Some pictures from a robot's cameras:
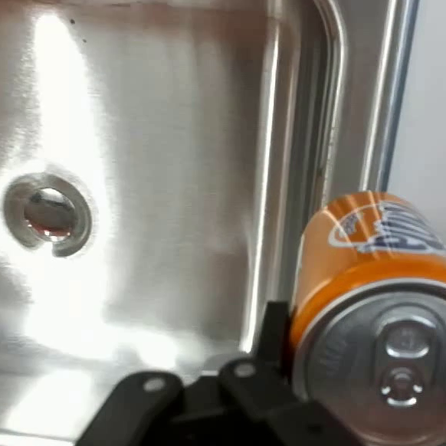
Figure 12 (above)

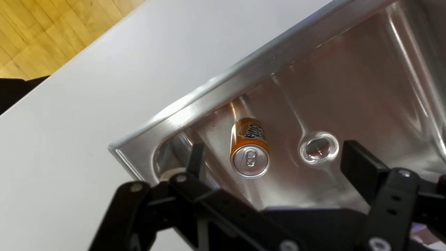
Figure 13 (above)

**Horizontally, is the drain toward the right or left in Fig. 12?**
left

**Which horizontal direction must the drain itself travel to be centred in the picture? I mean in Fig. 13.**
left

